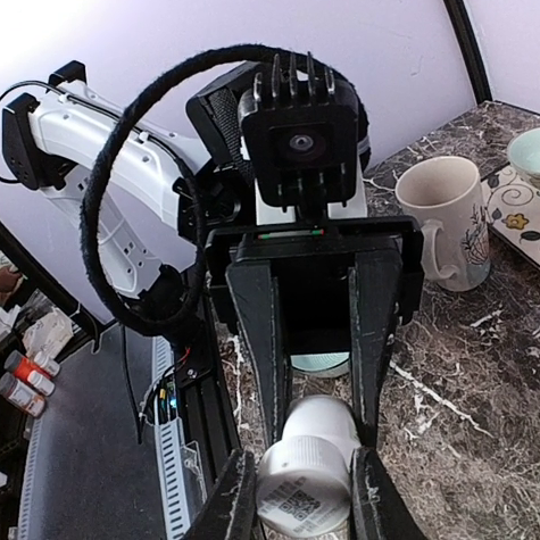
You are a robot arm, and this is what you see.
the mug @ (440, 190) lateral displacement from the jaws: 15.5 cm right
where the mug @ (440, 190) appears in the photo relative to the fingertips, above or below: above
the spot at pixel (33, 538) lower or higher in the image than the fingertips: lower
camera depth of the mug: 41.7 cm
